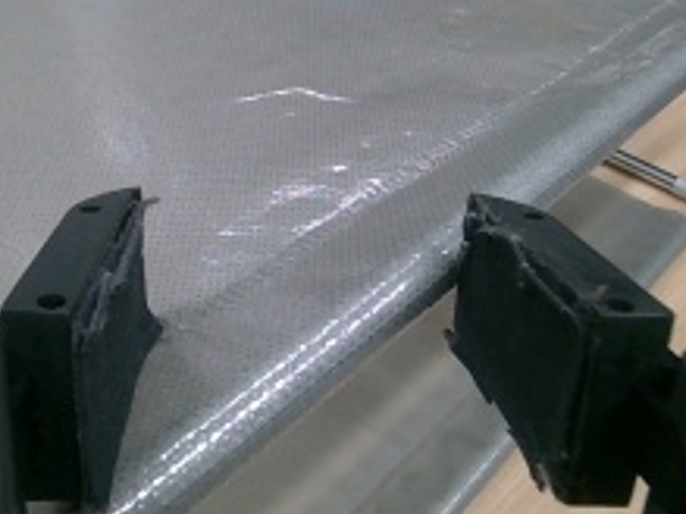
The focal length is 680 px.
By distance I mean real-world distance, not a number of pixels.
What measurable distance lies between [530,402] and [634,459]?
0.042 ft

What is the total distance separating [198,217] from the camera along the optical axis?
16.1 cm

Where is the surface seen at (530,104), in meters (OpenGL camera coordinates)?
(0.051, 0.042, -0.193)

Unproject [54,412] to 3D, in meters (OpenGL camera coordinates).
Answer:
(-0.031, -0.017, -0.070)

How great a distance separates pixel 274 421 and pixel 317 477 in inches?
8.24

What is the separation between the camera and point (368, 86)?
20.5 centimetres

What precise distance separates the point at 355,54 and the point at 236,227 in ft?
0.284

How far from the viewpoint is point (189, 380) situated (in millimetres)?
94

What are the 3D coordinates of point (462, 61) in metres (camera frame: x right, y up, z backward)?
(0.036, 0.062, -0.216)

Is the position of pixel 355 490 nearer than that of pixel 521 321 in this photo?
No

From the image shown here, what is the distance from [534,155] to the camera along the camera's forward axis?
164 mm

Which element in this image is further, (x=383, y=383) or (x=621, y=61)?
(x=383, y=383)

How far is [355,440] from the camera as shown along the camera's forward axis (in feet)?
0.995

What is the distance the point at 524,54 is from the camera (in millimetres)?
218

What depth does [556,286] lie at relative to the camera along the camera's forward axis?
3.36 inches

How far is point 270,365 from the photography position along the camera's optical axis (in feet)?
0.313

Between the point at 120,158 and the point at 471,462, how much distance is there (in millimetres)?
203

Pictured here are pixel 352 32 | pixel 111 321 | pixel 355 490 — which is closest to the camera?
pixel 111 321

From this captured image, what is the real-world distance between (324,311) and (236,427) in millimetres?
25

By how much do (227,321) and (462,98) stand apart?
12.1cm

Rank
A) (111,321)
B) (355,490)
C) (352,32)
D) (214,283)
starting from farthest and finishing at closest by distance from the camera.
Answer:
(355,490)
(352,32)
(214,283)
(111,321)

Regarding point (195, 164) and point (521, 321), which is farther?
point (195, 164)

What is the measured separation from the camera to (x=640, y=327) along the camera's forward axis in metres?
0.078
